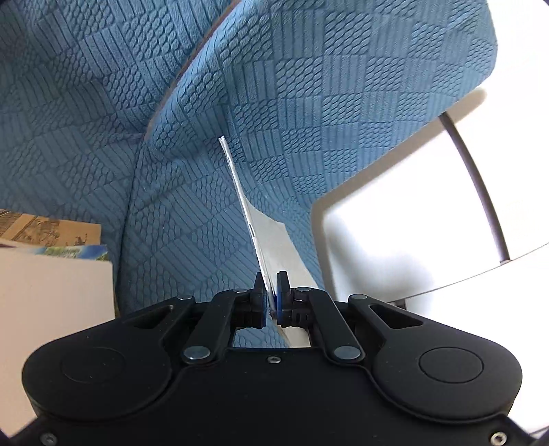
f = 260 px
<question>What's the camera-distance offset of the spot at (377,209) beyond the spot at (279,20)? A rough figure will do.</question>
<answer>Looks like 33 cm.</answer>
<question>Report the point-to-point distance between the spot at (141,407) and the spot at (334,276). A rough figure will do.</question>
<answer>Just about 58 cm.</answer>
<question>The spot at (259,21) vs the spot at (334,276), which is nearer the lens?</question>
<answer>Going with the spot at (259,21).</answer>
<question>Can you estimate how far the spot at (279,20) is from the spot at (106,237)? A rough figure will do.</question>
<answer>About 30 cm, straight-line.</answer>
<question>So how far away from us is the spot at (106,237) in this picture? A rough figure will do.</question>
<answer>Roughly 25 cm from the viewpoint.</answer>
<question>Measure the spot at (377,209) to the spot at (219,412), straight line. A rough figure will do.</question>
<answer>~55 cm</answer>
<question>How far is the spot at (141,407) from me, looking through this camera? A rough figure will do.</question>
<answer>About 4 cm.</answer>
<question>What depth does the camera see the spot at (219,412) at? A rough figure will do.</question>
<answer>Maybe 4 cm.</answer>
